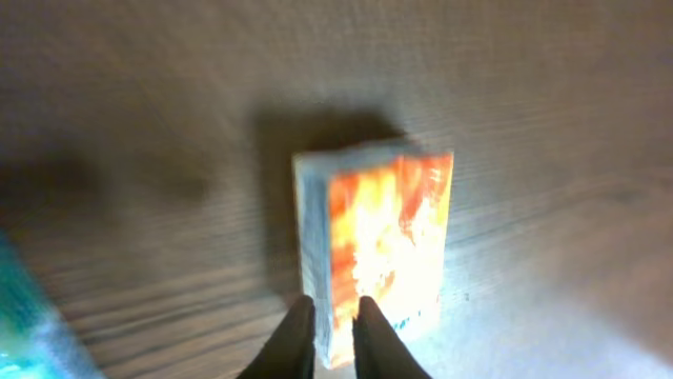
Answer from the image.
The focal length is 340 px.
<question>If the snack packet at column 372, row 188 were moved slightly rightward in the frame, would it get farther from the green packet at column 43, row 354 in the image? Return JSON.</question>
<answer>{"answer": "yes"}</answer>
<question>Would the claim 'the snack packet at column 372, row 188 sits to the left of the green packet at column 43, row 354 from the camera's view' be accurate? Return JSON.</question>
<answer>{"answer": "no"}</answer>
